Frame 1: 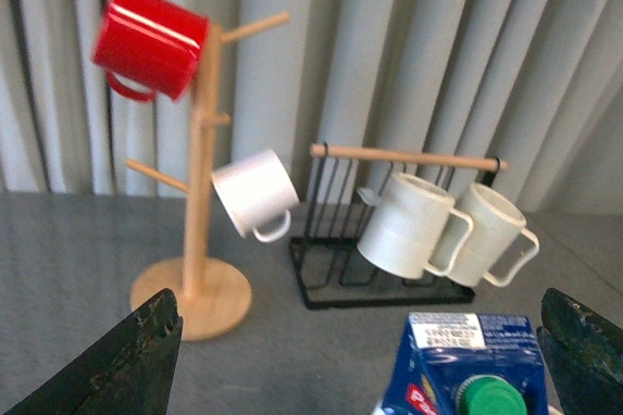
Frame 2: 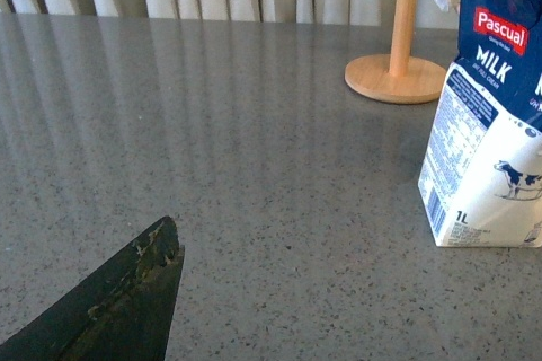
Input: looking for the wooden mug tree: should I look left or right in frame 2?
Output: right
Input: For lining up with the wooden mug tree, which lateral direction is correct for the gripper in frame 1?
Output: left
